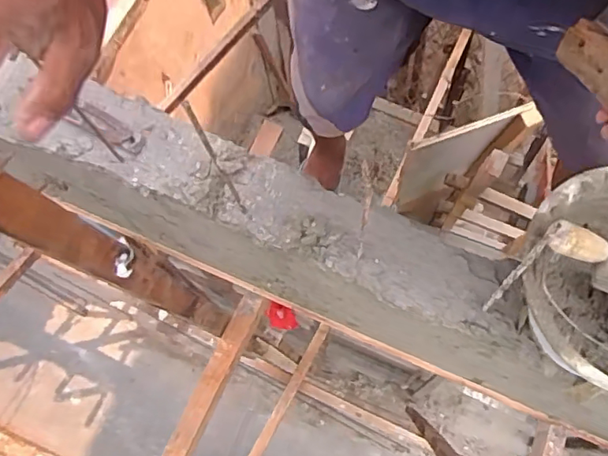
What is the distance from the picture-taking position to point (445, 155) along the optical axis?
5.348 ft

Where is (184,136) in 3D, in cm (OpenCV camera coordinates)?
(-17.3, -13.4, 83.4)

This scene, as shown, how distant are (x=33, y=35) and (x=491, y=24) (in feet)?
1.463

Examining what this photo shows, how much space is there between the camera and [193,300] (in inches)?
35.12

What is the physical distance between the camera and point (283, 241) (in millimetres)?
767

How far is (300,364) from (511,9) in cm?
174.7

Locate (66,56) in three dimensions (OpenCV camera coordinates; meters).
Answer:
(-0.132, -0.096, 0.328)

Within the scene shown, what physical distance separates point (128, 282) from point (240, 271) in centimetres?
34.3

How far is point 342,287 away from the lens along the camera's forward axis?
82.4 centimetres

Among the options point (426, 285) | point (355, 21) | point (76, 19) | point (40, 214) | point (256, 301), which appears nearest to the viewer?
point (76, 19)

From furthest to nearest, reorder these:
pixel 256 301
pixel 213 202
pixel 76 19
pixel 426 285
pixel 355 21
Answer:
pixel 256 301
pixel 213 202
pixel 426 285
pixel 355 21
pixel 76 19

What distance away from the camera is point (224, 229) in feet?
2.709

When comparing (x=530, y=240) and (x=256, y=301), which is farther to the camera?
(x=256, y=301)

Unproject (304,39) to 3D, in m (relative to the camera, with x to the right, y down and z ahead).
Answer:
(0.004, -0.226, 0.670)

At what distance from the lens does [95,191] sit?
955mm

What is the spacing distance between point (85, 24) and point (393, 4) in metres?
0.424

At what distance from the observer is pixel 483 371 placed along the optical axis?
0.873 m

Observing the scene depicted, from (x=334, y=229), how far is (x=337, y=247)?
0.028 meters

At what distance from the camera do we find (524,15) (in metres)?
0.561

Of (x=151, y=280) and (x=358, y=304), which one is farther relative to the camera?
(x=358, y=304)

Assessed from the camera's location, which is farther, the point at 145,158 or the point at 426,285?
the point at 145,158

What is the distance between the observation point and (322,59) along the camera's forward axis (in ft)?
2.211

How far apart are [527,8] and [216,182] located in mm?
468
